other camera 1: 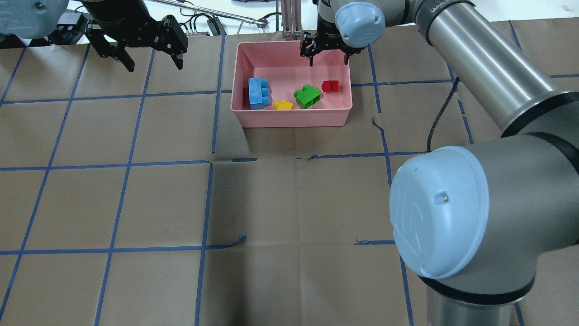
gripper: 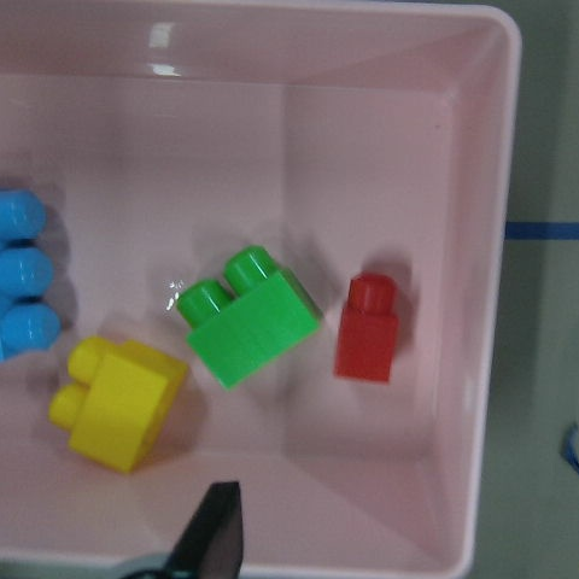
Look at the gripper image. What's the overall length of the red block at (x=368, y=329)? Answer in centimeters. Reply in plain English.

Maybe 6.0 cm.

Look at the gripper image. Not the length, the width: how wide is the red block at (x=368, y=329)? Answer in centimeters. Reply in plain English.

It's about 3.2 cm across.

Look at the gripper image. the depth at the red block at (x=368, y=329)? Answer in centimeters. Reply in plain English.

The depth is 30.6 cm.

